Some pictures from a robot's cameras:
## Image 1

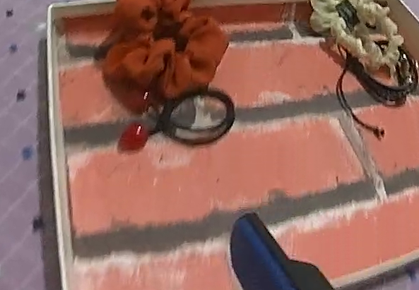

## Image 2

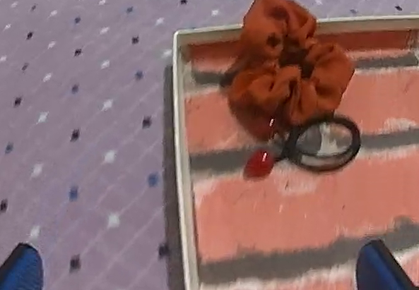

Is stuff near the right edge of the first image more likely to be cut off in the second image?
yes

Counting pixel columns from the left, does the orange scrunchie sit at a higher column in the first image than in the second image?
no

